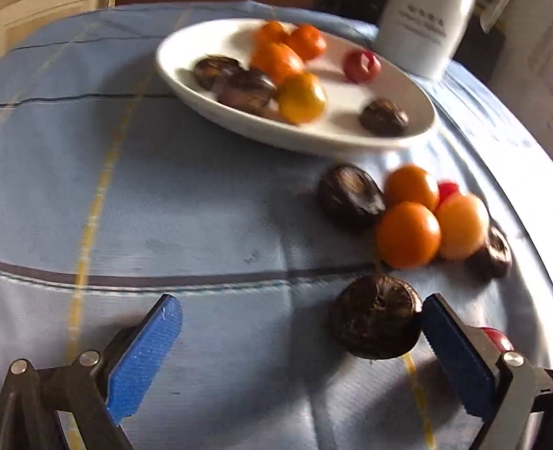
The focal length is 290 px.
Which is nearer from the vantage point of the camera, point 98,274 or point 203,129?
point 98,274

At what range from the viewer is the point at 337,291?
0.143 m

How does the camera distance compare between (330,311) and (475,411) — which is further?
(330,311)

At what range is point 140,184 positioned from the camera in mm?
159

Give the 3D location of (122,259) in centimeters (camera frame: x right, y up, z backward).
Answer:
(-7.7, -1.7, -13.0)

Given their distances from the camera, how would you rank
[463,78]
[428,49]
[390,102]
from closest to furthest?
[390,102]
[428,49]
[463,78]

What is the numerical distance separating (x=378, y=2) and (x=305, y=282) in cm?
122.2

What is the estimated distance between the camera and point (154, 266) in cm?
13.1

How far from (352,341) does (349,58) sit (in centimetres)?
27.5

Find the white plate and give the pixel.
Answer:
[351, 137]

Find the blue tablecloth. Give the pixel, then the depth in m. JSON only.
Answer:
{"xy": [115, 199], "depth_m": 0.149}

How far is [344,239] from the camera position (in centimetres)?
16.2

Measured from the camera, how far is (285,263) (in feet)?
0.482

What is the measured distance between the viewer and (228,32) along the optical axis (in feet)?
0.892

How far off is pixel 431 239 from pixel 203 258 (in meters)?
0.116

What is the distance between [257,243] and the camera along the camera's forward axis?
151mm

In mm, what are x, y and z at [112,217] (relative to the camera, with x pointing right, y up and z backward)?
(-91, 4, -142)

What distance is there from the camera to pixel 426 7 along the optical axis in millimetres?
306

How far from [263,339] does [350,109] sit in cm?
21.1
